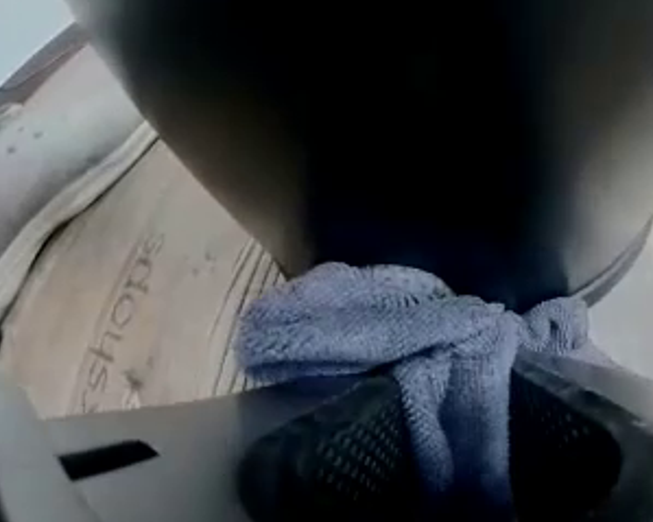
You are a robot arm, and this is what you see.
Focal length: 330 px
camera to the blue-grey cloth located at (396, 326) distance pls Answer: 0.090 m
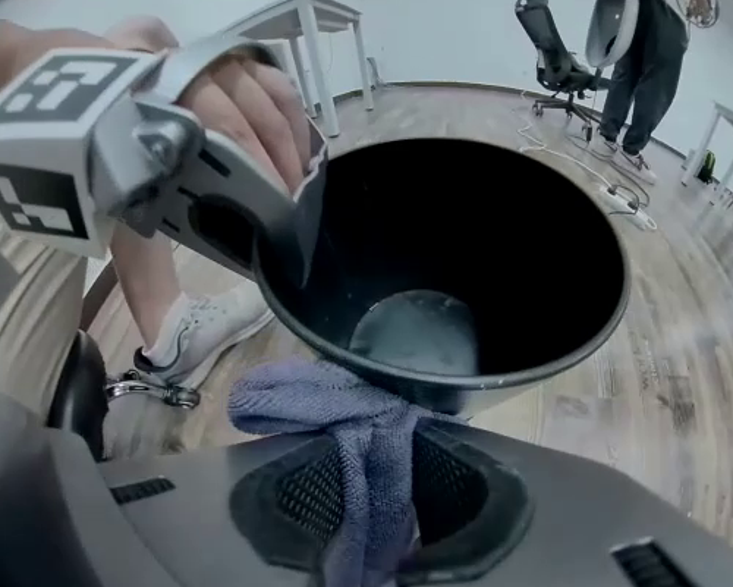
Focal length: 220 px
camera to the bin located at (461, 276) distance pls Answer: 0.235 m
